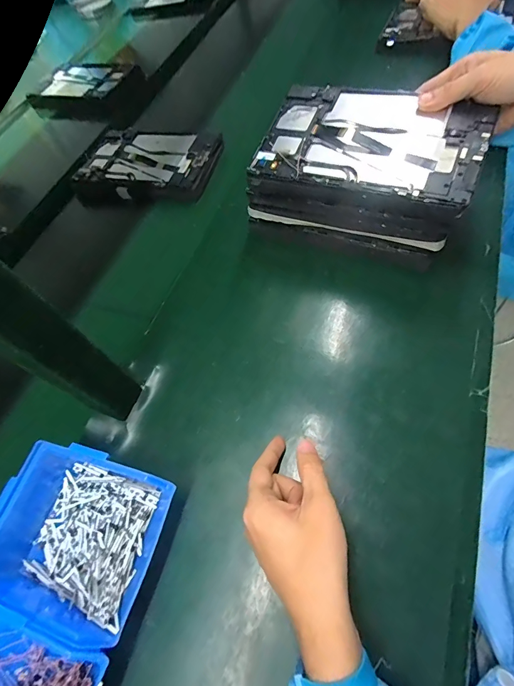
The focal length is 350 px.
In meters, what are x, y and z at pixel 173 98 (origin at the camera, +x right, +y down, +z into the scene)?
(-0.356, -1.040, 1.498)

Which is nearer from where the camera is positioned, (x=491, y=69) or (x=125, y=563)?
(x=125, y=563)

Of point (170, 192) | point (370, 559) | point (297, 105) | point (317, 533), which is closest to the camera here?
point (317, 533)

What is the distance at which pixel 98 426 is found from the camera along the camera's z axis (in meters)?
0.391

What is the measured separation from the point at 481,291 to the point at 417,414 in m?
0.175

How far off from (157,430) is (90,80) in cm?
87.2

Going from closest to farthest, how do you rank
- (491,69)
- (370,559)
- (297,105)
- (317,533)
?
(317,533)
(370,559)
(491,69)
(297,105)

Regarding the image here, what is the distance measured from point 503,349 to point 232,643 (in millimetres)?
1161

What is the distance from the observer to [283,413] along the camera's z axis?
1.232 ft

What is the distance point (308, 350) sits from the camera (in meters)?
0.409

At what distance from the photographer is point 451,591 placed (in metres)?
0.283

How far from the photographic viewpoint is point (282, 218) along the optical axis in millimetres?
460

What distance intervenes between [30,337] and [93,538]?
0.196 m

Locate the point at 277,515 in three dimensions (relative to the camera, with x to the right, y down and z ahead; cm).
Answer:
(1.5, 12.9, 26.4)

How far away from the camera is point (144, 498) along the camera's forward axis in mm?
338

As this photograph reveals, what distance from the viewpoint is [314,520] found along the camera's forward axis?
0.256m

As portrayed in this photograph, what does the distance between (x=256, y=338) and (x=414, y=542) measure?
0.843 feet

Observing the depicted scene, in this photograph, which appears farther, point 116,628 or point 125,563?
point 125,563

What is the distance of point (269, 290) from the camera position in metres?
0.456

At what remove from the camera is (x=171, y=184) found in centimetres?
57.1

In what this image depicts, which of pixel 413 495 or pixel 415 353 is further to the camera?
pixel 415 353

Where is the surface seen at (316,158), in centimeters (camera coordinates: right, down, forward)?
(6.9, -21.3, 40.8)

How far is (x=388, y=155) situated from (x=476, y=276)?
0.583 ft
